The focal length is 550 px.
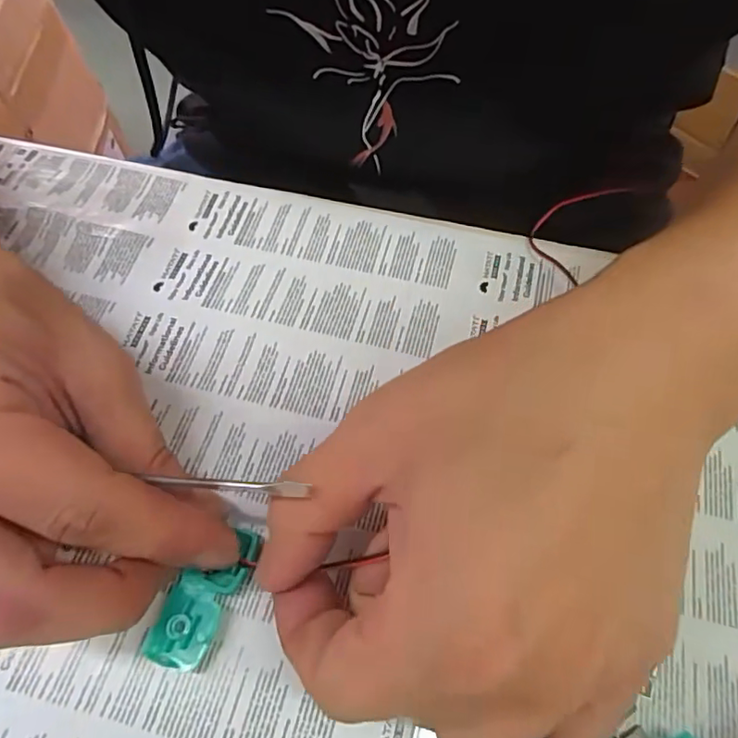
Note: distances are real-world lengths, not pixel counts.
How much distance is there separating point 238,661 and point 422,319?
0.452 feet

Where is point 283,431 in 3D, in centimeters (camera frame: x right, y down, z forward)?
(-3.1, 2.3, 19.9)

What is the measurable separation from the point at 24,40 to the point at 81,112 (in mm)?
102

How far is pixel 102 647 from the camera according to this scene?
0.163 m

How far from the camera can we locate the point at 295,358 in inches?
8.39

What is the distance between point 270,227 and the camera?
0.247 meters

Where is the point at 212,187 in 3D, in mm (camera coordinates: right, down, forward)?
(-71, -82, 256)

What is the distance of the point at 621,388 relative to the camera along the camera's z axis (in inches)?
4.66

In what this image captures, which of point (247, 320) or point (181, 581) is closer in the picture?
point (181, 581)

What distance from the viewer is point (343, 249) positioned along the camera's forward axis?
240 mm

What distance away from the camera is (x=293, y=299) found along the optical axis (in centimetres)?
22.8

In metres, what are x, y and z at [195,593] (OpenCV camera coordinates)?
(-0.052, 0.068, 0.165)

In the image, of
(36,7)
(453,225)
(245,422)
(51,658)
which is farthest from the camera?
(36,7)

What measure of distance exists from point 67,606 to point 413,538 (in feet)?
0.291

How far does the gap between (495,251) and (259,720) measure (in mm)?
194

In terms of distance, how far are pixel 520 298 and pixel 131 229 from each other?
0.557 feet

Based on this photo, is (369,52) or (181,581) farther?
(369,52)

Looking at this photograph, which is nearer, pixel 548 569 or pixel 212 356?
pixel 548 569

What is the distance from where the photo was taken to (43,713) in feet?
0.504

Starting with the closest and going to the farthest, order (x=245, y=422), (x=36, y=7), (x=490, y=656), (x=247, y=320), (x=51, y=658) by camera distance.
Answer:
(x=490, y=656), (x=51, y=658), (x=245, y=422), (x=247, y=320), (x=36, y=7)

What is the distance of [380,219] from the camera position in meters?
0.247

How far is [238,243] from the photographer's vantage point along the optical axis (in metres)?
0.243
